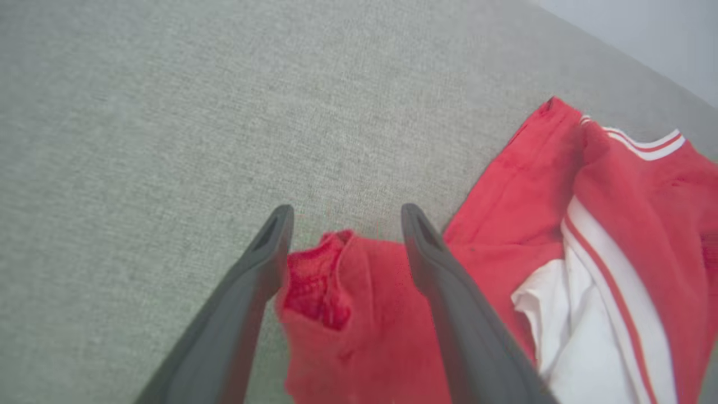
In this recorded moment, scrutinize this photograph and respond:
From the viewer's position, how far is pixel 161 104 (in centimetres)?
14.5

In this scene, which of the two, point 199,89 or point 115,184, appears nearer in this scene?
point 115,184

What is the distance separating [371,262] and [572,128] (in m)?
0.189

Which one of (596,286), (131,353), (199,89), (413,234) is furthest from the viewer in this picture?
(199,89)

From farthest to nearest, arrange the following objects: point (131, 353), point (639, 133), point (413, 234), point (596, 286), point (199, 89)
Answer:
point (639, 133)
point (199, 89)
point (596, 286)
point (131, 353)
point (413, 234)

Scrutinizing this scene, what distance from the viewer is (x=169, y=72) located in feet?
0.503

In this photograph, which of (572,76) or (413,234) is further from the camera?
(572,76)

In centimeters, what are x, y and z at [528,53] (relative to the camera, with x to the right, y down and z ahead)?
(15.6, -12.7, 24.1)

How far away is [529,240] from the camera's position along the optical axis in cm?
15.7

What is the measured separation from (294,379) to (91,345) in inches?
3.29

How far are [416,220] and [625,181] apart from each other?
0.132 metres

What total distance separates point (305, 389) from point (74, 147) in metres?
0.157

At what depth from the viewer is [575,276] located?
0.135 meters

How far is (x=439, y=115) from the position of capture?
0.181 metres

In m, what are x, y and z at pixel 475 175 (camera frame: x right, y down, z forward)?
(0.074, -0.011, 0.169)

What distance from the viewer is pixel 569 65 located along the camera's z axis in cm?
25.1

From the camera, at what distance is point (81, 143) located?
130 mm

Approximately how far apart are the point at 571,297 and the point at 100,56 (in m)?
0.281

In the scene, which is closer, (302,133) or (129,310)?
(129,310)

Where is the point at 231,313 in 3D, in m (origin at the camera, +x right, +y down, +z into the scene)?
(-0.029, 0.028, 0.064)

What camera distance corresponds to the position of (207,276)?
0.124 meters

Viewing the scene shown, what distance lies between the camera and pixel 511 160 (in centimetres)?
17.7

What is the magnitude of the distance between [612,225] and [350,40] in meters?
0.195
